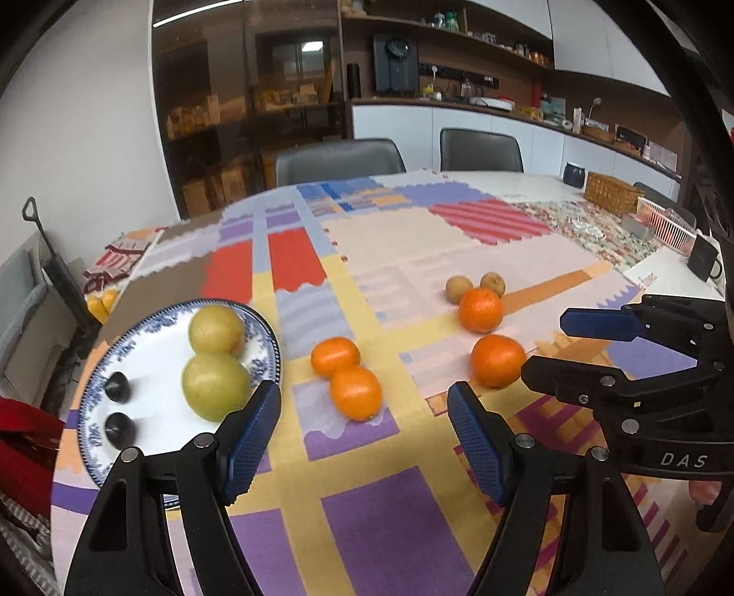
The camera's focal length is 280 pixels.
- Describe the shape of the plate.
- Round and flat
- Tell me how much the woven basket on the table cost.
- I can't tell what the basket cost from a photo.
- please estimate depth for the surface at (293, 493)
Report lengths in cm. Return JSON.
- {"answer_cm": 13.8}
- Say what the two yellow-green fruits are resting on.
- The two yellow-green fruits are on a white plate with a blue patterned rim.
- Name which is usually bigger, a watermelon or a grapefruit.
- A watermelon is usually bigger than a grapefruit.
